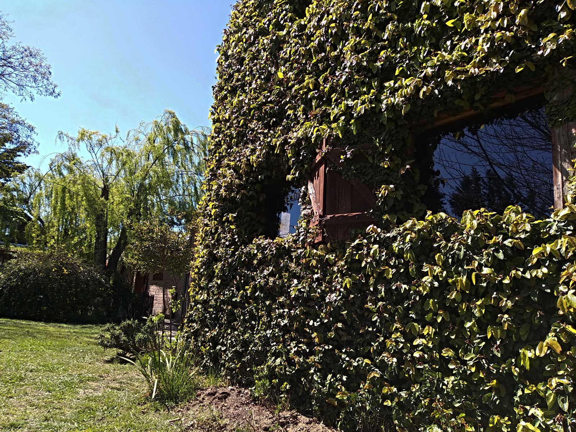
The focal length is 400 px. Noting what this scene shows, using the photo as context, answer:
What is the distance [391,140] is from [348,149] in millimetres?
515

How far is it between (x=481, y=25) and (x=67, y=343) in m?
8.72

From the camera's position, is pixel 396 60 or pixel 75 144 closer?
pixel 396 60

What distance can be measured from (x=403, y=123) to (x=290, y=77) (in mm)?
2041

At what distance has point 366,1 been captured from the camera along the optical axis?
14.3 ft

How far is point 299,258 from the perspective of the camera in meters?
4.65

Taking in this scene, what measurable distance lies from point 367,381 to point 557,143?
2.54m

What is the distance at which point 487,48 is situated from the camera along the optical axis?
127 inches

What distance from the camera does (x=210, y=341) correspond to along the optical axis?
5.81 meters

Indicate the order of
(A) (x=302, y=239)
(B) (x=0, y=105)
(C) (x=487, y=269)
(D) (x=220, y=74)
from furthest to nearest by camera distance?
(B) (x=0, y=105), (D) (x=220, y=74), (A) (x=302, y=239), (C) (x=487, y=269)

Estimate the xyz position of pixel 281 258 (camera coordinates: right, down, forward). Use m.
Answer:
(-0.08, 0.53, 4.94)

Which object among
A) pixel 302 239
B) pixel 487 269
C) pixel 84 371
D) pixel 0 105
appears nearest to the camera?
pixel 487 269

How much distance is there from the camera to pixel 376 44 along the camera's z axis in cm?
421

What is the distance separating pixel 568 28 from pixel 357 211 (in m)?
2.30

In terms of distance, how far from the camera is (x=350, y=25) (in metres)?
4.50

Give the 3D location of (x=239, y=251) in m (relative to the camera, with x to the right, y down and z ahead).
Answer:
(-0.68, 0.49, 5.61)

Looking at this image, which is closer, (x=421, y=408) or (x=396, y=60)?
(x=421, y=408)

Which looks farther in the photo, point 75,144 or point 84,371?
point 75,144

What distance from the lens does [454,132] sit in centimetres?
390

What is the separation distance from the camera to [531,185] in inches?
131

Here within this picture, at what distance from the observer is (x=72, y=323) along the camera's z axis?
13.1 metres

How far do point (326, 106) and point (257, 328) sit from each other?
284 cm

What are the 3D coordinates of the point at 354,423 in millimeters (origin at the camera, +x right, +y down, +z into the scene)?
(612, 1908, 3680)
